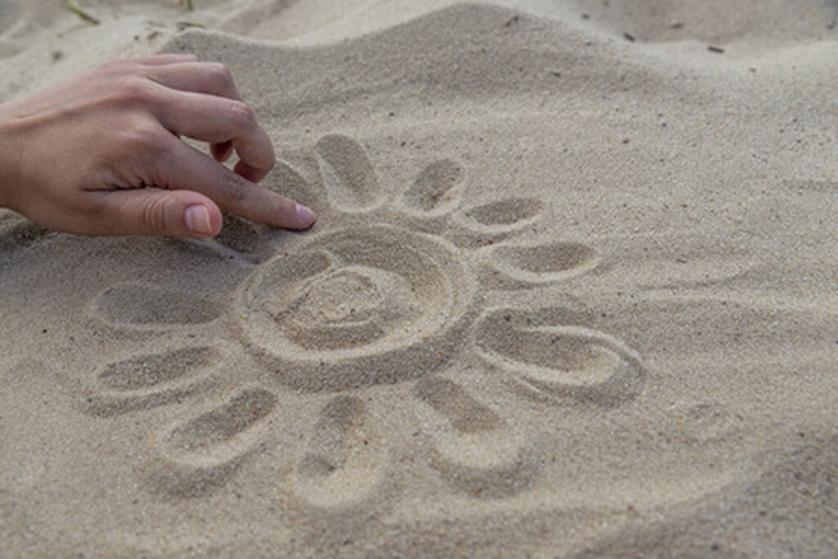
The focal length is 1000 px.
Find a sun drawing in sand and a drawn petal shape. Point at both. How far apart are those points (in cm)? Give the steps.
Sun drawing in sand: at (364, 341), depth ≈ 51.5 cm
Drawn petal shape: at (559, 356), depth ≈ 50.3 cm
Gap in the image plane ≈ 9.9 cm
Depth gap = 51.5 − 50.3 = 1.2 cm
Distance = √(gap in the image plane² + depth gap²) = √(9.9² + 1.2²) = 10.0 cm
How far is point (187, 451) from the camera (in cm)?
47.3
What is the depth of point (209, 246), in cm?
57.6
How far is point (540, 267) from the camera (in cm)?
54.5
